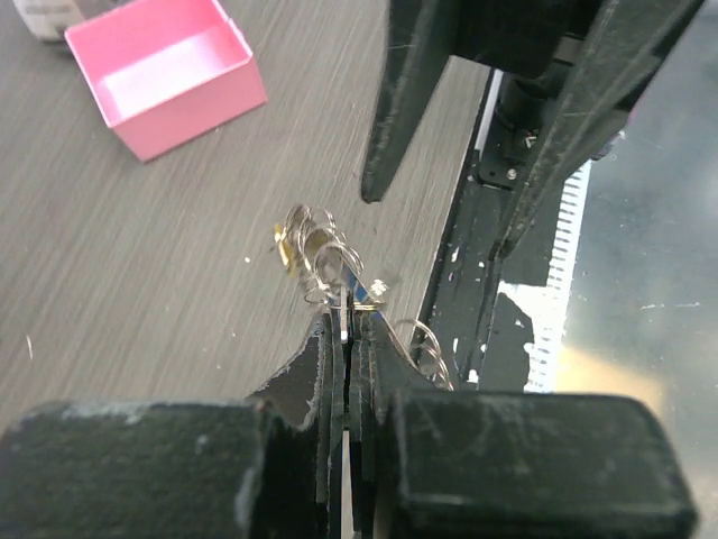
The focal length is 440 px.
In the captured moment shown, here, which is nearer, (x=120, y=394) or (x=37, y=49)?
(x=120, y=394)

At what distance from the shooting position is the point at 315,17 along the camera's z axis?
0.572 m

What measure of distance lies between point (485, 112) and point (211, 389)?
0.427 meters

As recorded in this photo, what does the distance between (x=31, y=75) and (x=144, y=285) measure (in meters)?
0.344

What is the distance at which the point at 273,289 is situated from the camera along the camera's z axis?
457 millimetres

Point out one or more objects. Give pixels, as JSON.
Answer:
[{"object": "keyring", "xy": [327, 264]}]

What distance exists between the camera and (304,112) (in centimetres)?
52.5

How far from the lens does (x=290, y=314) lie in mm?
448

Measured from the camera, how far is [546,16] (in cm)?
14.2

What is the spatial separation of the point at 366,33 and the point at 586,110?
0.524 meters

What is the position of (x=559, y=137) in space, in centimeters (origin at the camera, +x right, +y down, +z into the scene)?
(5.2, -3.5, 11.3)

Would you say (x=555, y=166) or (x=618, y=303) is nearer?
(x=555, y=166)

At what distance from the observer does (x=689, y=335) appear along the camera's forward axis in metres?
0.423

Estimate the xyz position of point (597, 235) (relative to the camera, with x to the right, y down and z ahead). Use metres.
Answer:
(0.249, -0.039, 0.460)

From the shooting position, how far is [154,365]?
0.437m

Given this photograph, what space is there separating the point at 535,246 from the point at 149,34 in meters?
0.519

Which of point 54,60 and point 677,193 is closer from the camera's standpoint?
point 677,193

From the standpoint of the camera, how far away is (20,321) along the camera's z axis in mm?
457
